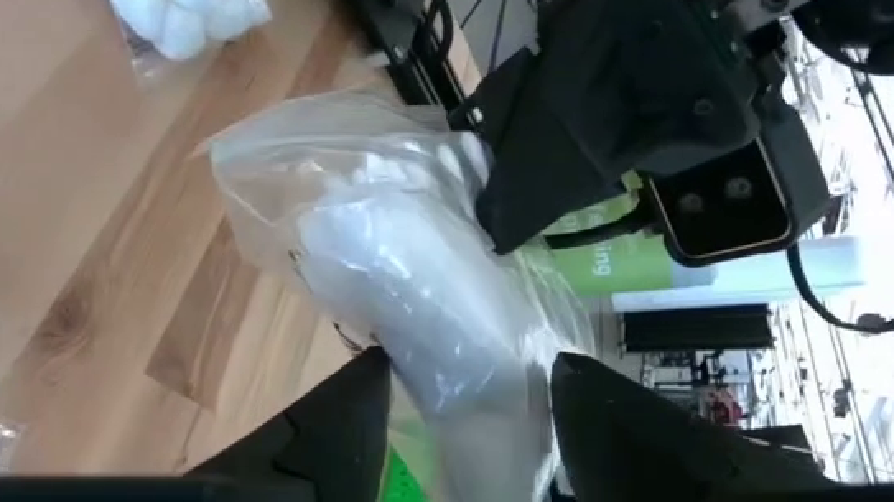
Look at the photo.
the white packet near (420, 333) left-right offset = 10 mm left
